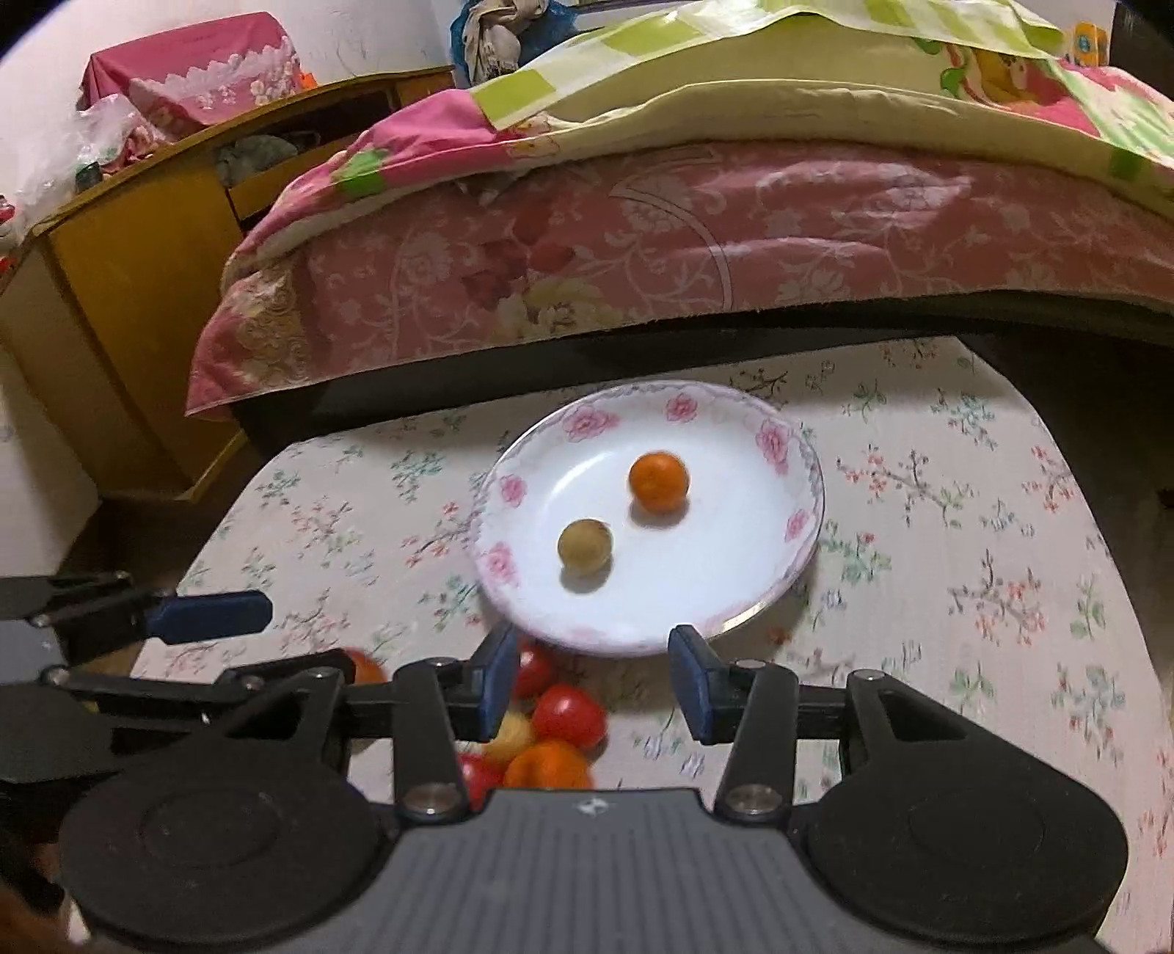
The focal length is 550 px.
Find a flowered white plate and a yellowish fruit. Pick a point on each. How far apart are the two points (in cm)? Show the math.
Flowered white plate: pixel (711, 564), depth: about 26.7 cm
Yellowish fruit: pixel (585, 544), depth: about 26.9 cm
Gap across the image: about 6.4 cm
Depth gap = 26.9 - 26.7 = 0.2 cm
Distance = sqrt(gap across the image^2 + depth gap^2) = sqrt(6.4^2 + 0.2^2) = 6.4 cm
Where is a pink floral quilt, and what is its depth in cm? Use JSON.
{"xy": [706, 227], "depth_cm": 29.7}
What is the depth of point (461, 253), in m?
0.336
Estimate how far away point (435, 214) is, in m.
0.327
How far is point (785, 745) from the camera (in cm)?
6.8
